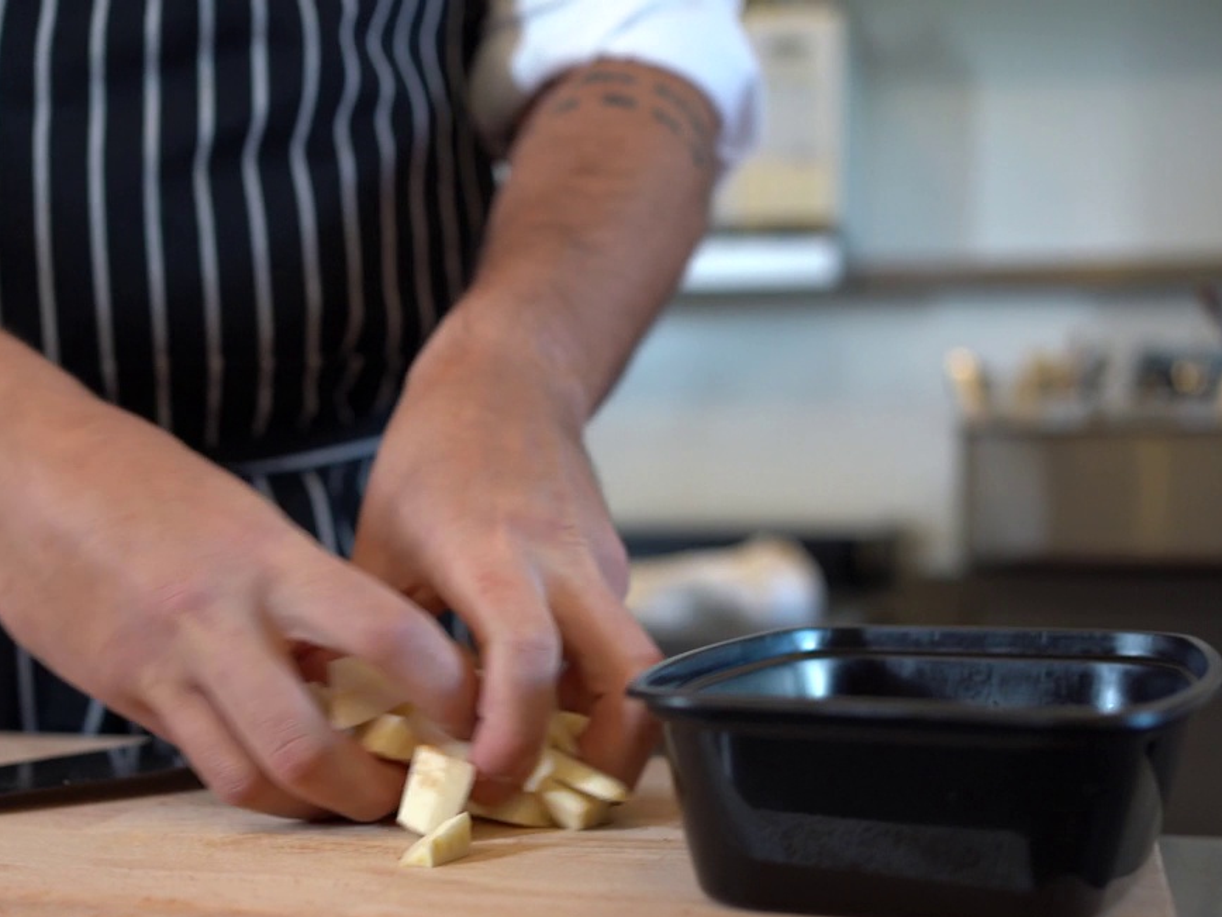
Let me know the depth of the black plastic container.
1: 14.7 cm 2: 68.2 cm 3: 31.7 cm 4: 146.9 cm
Answer: 2: 68.2 cm
Estimate how far from the lens the black container rim is.
1: 142.8 cm 2: 78.9 cm
Answer: 2: 78.9 cm
